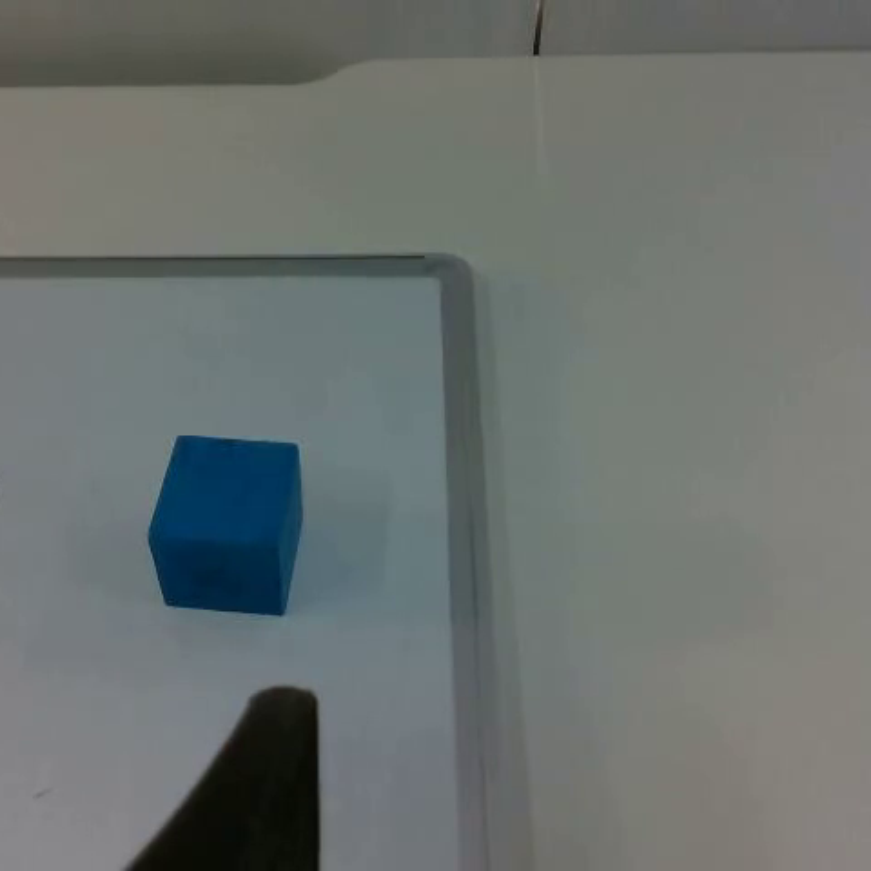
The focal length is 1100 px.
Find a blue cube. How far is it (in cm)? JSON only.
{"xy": [227, 518], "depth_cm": 41.0}
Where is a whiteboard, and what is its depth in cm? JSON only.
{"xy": [62, 708], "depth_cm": 41.9}
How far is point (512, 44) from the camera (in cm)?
72.4
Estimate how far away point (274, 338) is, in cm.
55.0
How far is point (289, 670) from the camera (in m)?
0.427
